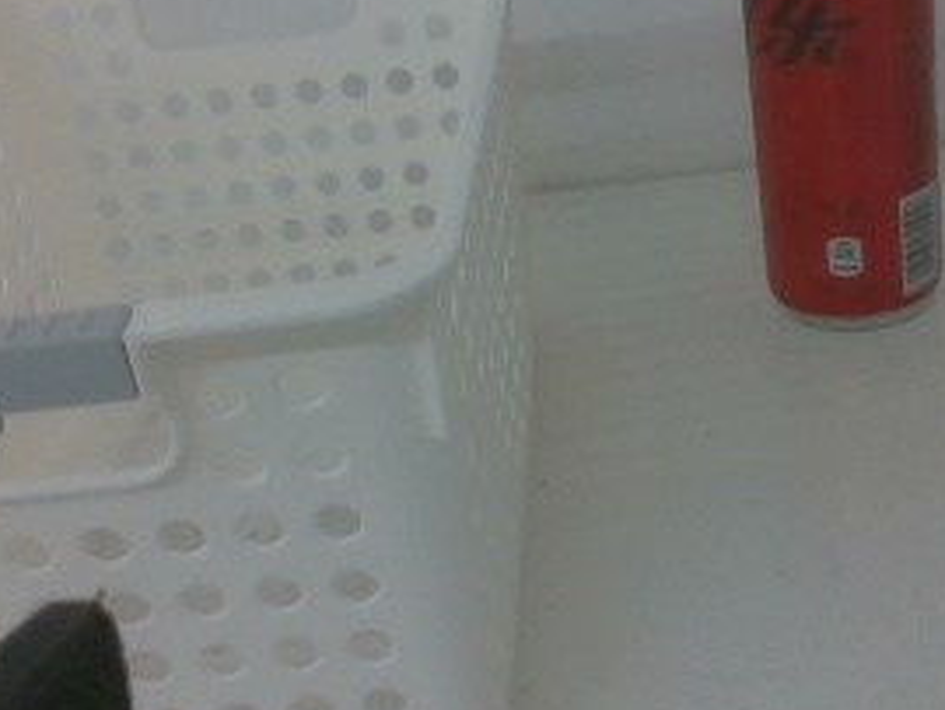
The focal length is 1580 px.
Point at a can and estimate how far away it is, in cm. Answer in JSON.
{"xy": [838, 75], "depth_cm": 45.4}
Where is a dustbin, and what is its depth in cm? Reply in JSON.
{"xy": [36, 487], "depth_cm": 27.1}
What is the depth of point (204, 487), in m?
0.274
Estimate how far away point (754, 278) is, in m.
0.558
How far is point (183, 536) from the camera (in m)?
0.282
